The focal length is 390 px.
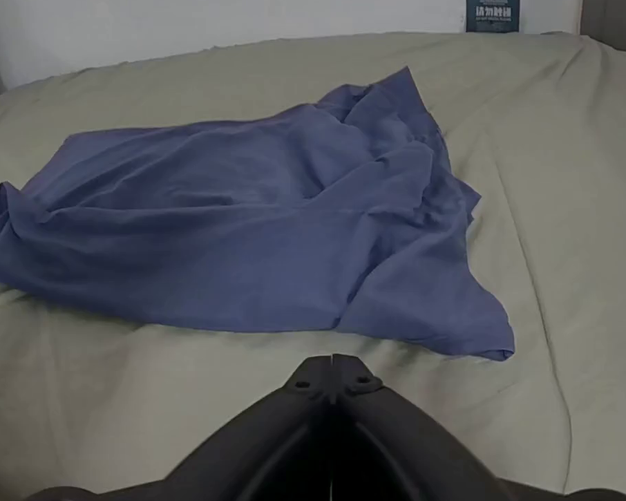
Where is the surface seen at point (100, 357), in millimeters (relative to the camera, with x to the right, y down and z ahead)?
(-178, 95, 297)

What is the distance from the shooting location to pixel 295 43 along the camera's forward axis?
0.937 metres

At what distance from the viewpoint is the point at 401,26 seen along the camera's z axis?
1032 mm

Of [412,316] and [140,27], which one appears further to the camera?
[140,27]

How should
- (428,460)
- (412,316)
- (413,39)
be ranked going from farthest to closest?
(413,39) > (412,316) > (428,460)

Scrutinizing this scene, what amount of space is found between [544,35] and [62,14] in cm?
160.6

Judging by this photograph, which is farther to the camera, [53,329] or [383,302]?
[53,329]

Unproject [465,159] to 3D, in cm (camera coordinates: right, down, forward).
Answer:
(18.2, -10.5, 43.4)

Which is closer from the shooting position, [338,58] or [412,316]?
[412,316]

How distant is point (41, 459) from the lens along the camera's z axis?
0.230 m

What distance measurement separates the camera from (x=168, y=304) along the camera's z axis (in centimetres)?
30.9

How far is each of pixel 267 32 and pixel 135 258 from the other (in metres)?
1.021

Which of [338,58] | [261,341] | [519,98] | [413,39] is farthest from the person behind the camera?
[413,39]

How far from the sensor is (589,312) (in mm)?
269

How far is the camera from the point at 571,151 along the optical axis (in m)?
0.416

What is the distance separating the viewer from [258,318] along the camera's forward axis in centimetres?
29.9

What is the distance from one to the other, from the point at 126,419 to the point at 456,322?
0.249 meters

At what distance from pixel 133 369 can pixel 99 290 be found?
78 mm

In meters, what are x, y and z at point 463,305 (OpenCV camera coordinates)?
(0.108, 0.042, 0.270)

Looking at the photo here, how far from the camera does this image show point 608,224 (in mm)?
326

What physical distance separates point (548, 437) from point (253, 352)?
0.219 meters

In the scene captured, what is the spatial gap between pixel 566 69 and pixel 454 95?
0.287 metres

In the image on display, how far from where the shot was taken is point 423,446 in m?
0.071
